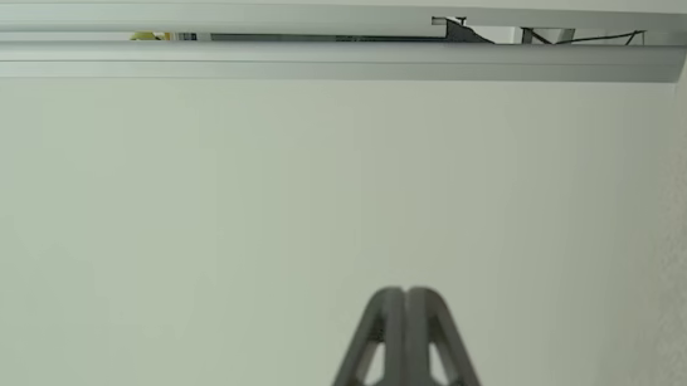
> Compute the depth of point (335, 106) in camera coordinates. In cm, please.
69.0 centimetres
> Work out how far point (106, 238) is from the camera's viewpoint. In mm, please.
817 millimetres
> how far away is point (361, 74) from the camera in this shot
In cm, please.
67.1 centimetres
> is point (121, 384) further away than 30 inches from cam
yes
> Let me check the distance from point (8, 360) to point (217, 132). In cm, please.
53.1 centimetres
